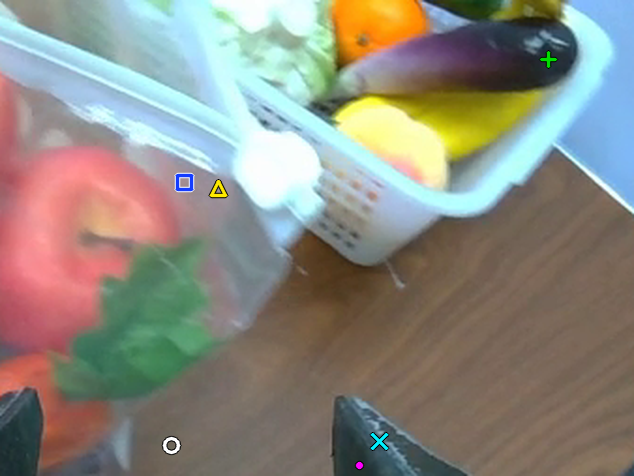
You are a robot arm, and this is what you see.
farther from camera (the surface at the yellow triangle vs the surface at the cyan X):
the surface at the yellow triangle
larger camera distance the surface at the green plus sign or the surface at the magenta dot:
the surface at the green plus sign
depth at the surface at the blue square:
17.5 cm
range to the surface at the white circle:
35.3 cm
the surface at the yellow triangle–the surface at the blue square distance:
0.9 cm
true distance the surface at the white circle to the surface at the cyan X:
25.5 cm
